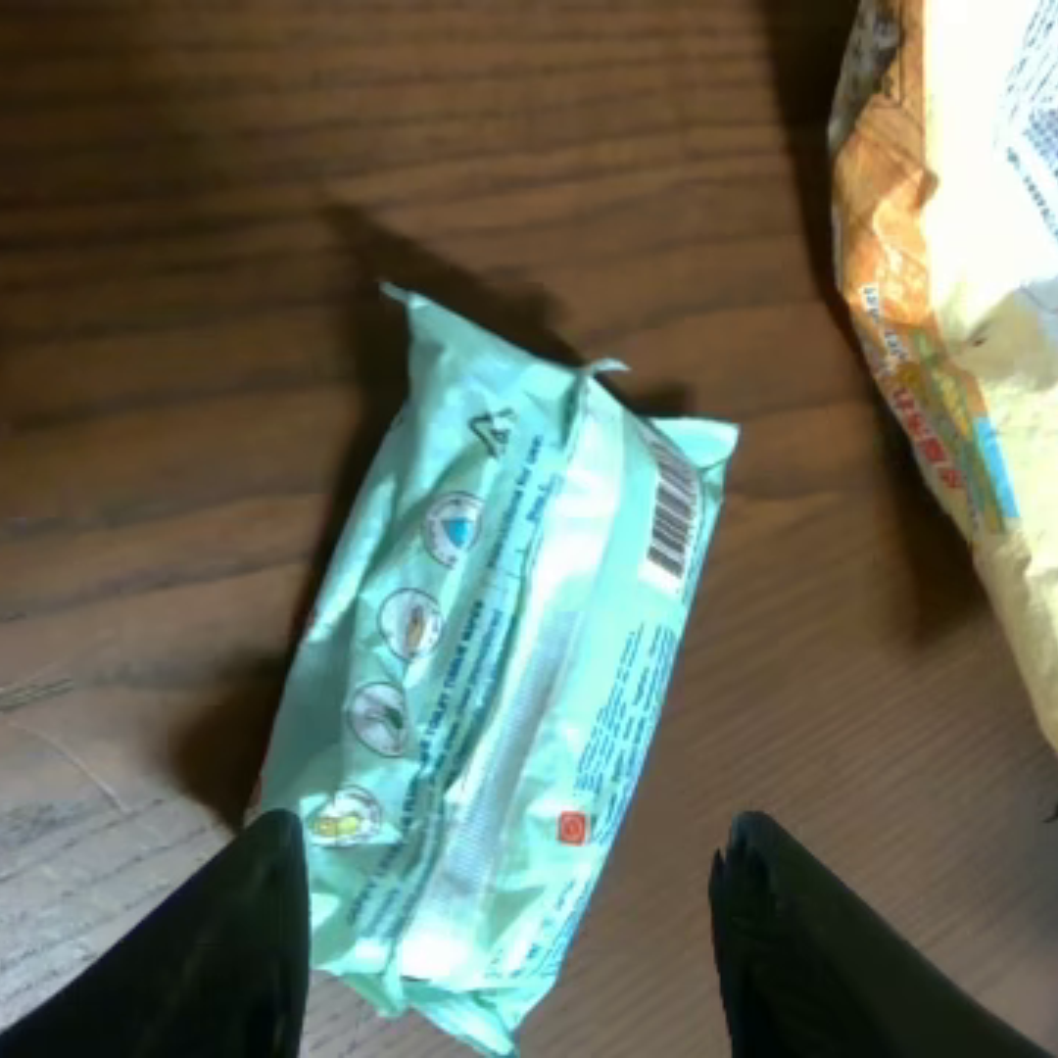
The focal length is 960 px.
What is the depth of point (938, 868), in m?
0.269
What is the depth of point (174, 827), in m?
0.158
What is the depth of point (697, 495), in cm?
18.0
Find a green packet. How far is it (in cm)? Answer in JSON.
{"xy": [480, 674], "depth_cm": 15.4}
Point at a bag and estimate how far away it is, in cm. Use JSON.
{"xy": [1021, 121], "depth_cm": 18.3}
